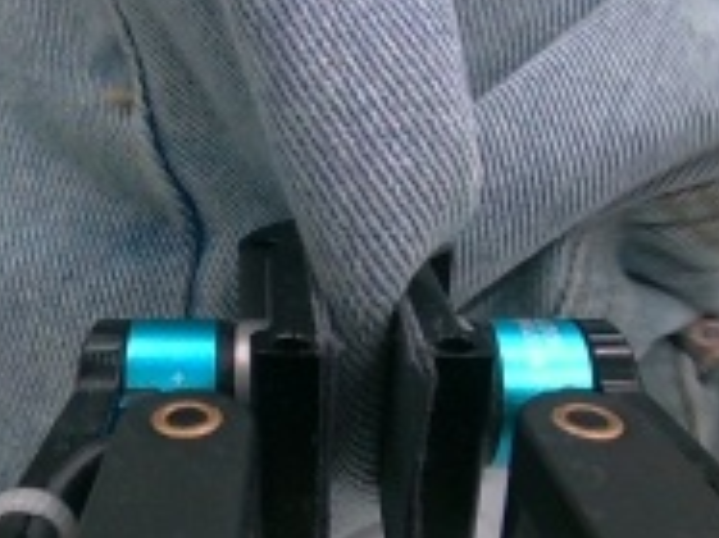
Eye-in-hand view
Question: Measure how far point [48, 151] and point [674, 101] are from each other. (Unit: cm) Tell me briefly.
Answer: Around 9.3 centimeters.

Question: I need to know which of point [674, 101] and point [178, 386] is farther from the camera. Tell me briefly.
Answer: Point [674, 101] is further.

Question: Give the depth of point [40, 263] relative to the camera. (Unit: cm) Tell me briefly.
Answer: Point [40, 263] sits about 10.6 centimeters away.

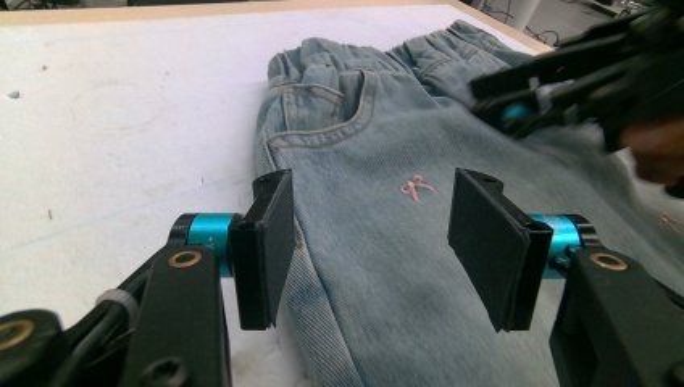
Question: Measure how far point [225, 134] and the skirt at [371, 186] are from each other. (Unit: cm) Tell me briefly.
Answer: Around 9.9 centimeters.

Question: I need to know which of the skirt at [371, 186] and point [420, 321] is farther from the camera. Tell me briefly.
Answer: The skirt at [371, 186] is further.

Question: Give the depth of point [642, 228] relative to the camera. (Unit: cm) Tell me briefly.
Answer: Point [642, 228] sits about 21.2 centimeters away.

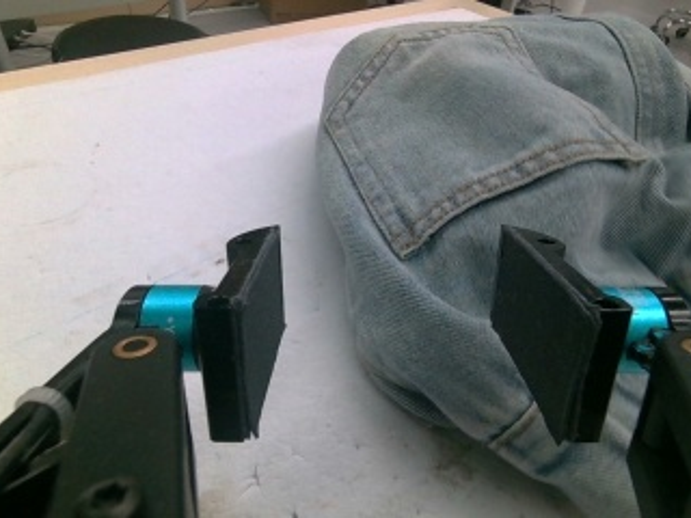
Question: Measure how far the denim hem at [515, 430] and point [299, 147] are from each other. (Unit: cm) Tell me briefly.
Answer: Around 20.4 centimeters.

Question: I need to know which of the denim hem at [515, 430] and point [173, 342] is farther from the camera. Tell me briefly.
Answer: The denim hem at [515, 430] is further.

Question: Give the depth of point [417, 350] relative to the camera. (Unit: cm) Tell me briefly.
Answer: Point [417, 350] sits about 13.9 centimeters away.

